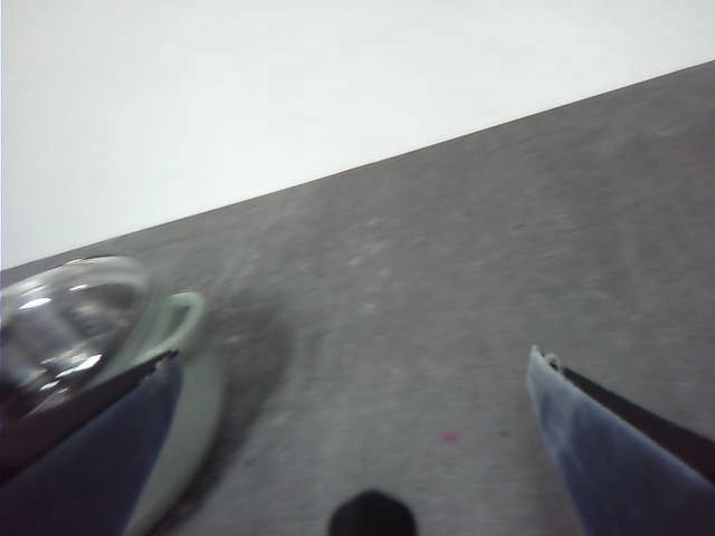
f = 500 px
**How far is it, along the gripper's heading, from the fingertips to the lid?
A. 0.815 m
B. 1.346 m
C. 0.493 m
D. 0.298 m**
D. 0.298 m

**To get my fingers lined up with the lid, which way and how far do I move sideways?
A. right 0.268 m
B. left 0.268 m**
B. left 0.268 m

